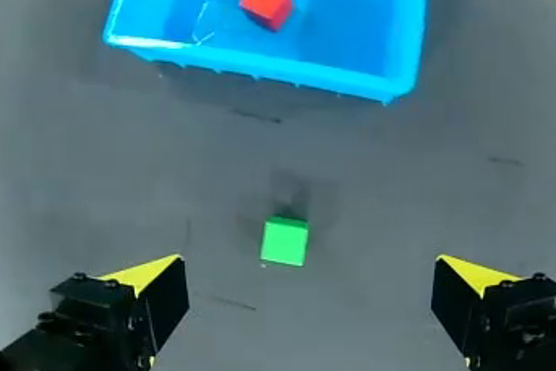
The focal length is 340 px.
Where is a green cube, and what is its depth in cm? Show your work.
Location: (284, 245)
Edge pixels: (262, 237), (306, 243)
Span in pixels = √((306 − 262)² + (243 − 237)²) = 44 px
Physical span ≈ 3.1 cm
Distance = focal length × physical span / span in pixels = 340 × 3.1 / 44 = 24.0 cm
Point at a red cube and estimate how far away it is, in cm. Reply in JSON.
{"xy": [269, 2], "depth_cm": 24.5}
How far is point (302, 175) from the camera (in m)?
0.268
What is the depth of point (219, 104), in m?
0.273
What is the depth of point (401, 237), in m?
0.263
